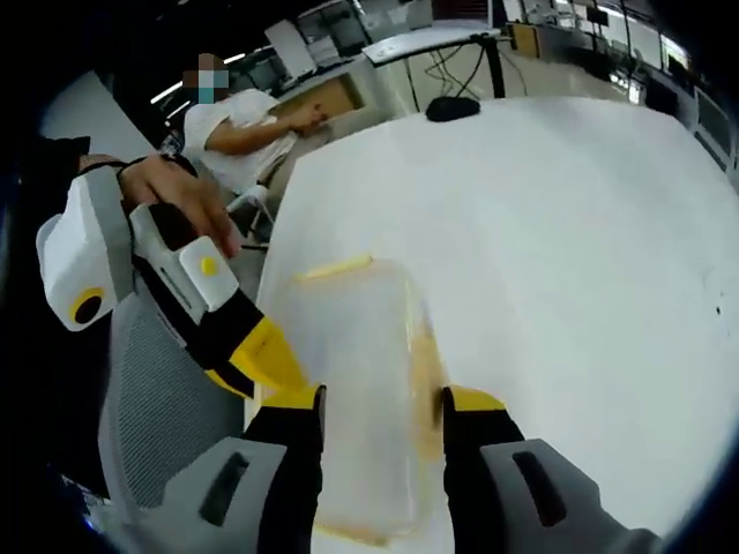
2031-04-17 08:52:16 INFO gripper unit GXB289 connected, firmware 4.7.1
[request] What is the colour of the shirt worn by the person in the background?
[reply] White.
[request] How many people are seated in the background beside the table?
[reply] One person is seated in the background beside the table.
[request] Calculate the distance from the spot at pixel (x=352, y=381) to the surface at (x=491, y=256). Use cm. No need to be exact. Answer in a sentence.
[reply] The distance from the spot at pixel (x=352, y=381) to the surface at (x=491, y=256) is 16 centimeters.
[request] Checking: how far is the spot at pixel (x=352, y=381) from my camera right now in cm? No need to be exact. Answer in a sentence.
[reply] From the lens, the spot at pixel (x=352, y=381) is about 19 centimeters away.
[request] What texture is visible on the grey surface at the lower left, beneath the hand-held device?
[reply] The grey surface has a fine, mesh-like texture.
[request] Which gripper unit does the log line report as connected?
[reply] The log line reports that gripper unit GXB289 is connected.
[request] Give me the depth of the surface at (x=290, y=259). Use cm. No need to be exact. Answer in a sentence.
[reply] From the viewpoint of this photo, the surface at (x=290, y=259) is 30 centimeters away.
